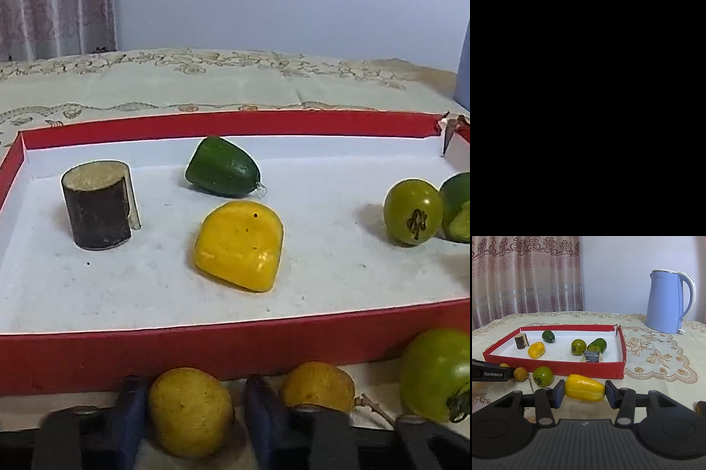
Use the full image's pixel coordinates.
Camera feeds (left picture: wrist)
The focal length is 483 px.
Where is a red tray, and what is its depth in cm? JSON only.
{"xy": [263, 343], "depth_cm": 15.9}
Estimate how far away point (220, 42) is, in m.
1.198
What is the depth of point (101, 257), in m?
0.233
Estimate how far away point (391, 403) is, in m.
0.165
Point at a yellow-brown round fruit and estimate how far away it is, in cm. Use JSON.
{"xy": [190, 420], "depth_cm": 13.3}
